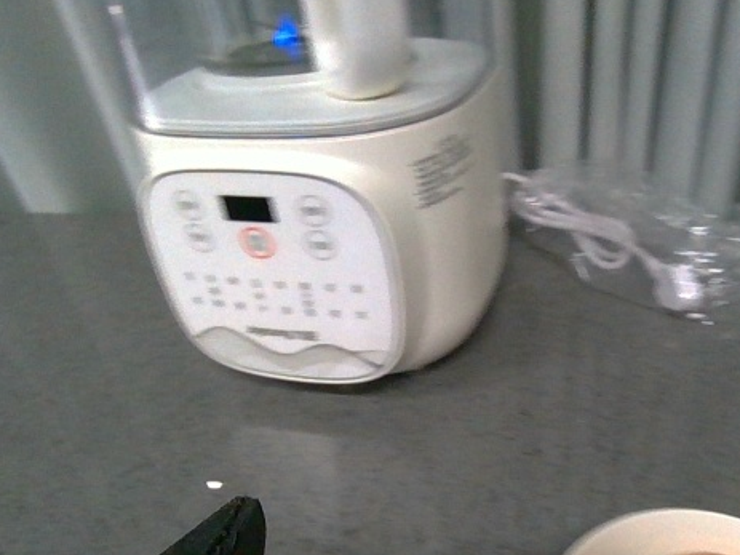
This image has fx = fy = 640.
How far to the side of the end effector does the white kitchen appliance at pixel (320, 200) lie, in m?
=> Left 0.08 meters.
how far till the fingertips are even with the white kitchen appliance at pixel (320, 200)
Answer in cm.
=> 24 centimeters.
